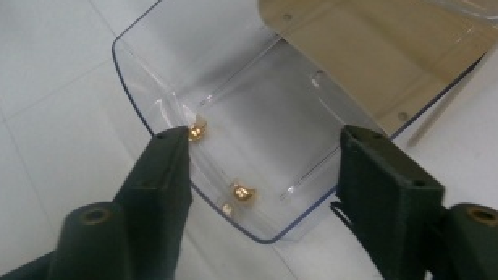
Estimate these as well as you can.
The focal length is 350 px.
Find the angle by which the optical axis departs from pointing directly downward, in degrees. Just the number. 26
